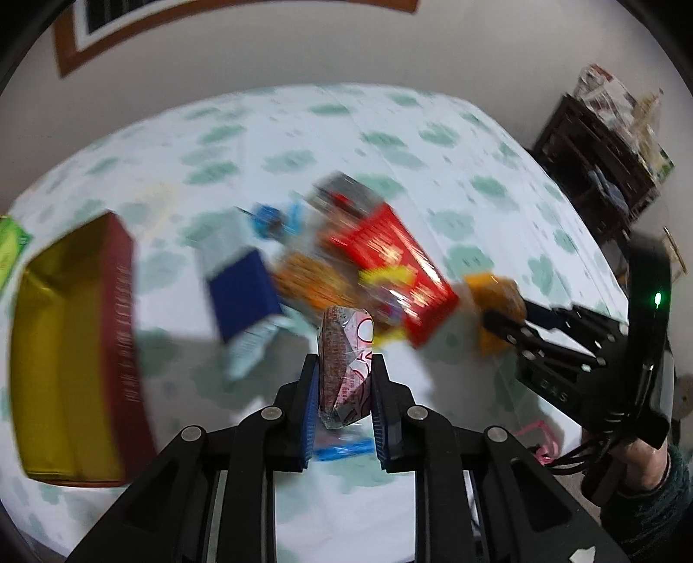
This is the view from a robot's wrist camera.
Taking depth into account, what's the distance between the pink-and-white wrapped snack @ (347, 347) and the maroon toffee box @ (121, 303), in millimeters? The straight-line distance between the pink-and-white wrapped snack @ (347, 347) and the maroon toffee box @ (121, 303) is 190 millimeters.
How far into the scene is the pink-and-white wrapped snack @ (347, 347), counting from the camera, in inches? Measured from the camera, the pink-and-white wrapped snack @ (347, 347) is 4.3 inches away.
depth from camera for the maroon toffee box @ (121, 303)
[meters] The camera is separated from the maroon toffee box @ (121, 303) by 0.160 meters.
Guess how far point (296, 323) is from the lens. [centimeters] The estimated depth of point (296, 323) from the camera is 19.9 centimeters.
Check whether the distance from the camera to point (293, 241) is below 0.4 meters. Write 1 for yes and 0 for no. 1
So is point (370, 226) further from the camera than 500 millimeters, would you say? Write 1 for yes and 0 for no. 0
